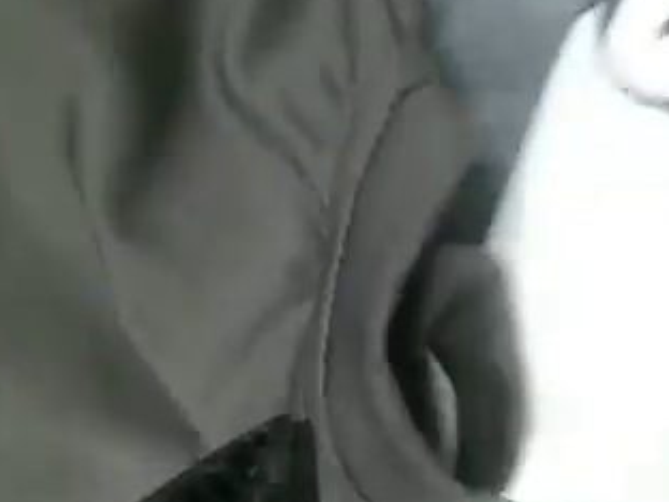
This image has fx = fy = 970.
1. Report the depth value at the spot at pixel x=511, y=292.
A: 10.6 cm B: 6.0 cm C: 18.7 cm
C
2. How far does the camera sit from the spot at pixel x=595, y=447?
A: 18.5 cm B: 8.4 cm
A
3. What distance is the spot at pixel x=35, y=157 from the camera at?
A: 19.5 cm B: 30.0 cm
A
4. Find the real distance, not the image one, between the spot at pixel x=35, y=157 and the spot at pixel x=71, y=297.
3.1 cm
